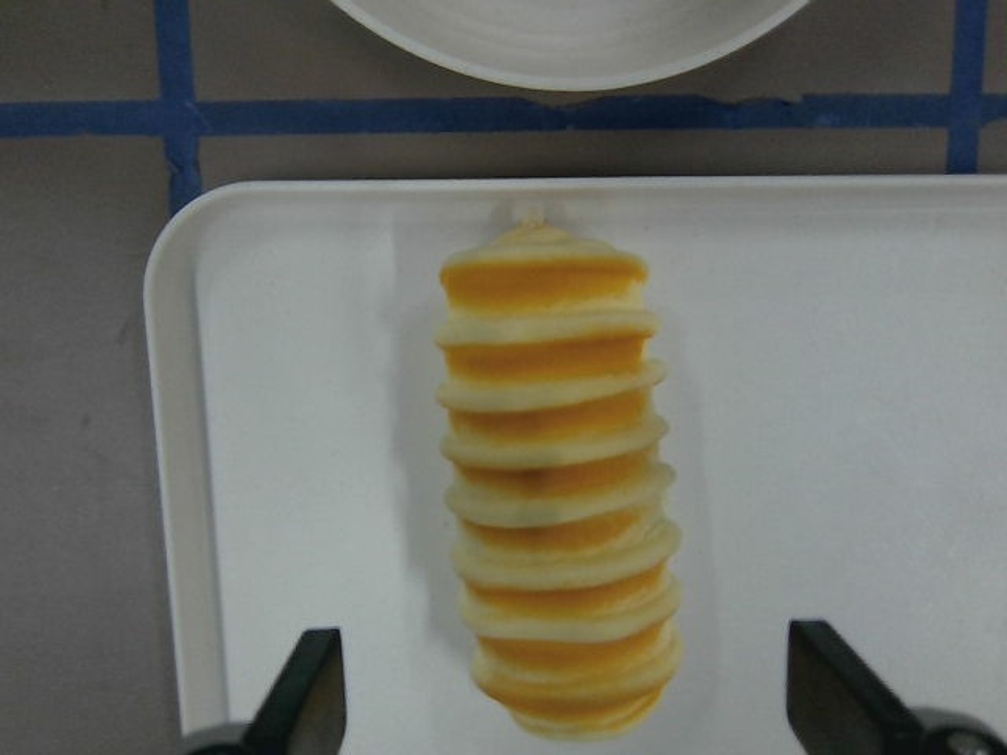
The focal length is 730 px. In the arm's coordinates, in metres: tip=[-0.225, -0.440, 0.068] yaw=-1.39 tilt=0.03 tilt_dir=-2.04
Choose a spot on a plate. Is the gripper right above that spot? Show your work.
Plate: pixel (829, 342)
Where the gripper would land: (549, 581)
Gap right in the picture ≈ 0.092 m
Gap up in the picture ≈ 0.060 m
Picture right, in the arm's axes = (cos(yaw), sin(yaw)) = (cos(-1.39), sin(-1.39)) = (0.180, -0.984)
Picture up, in the arm's axes = (-sin(yaw), cos(yaw)) = (0.984, 0.180)
Move = gap right × picture right + gap up × picture up = 0.092 × (0.180, -0.984) + 0.060 × (0.984, 0.180) = (0.076, -0.080) m
Target = tip + move = (-0.225, -0.440) + (0.076, -0.080) = (-0.149, -0.520) m
Length of the move = √(0.076² + (-0.080)²) = 0.110 m
Lined up (within 0.02 m)? 0.110 ≥ 0.02, so no
